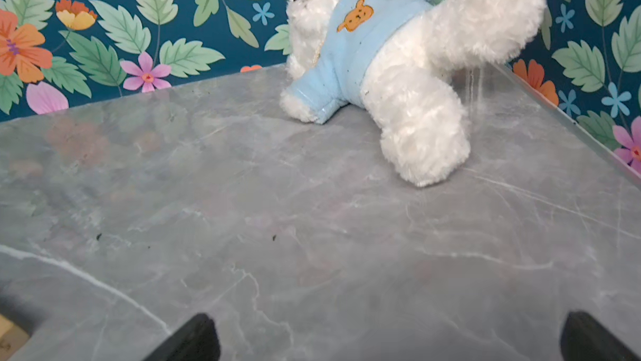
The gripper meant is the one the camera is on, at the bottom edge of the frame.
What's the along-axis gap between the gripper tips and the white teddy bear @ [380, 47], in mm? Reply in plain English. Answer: I'd say 253 mm.
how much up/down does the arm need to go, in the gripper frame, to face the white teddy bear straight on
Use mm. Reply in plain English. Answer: Nudge it 11 mm up.
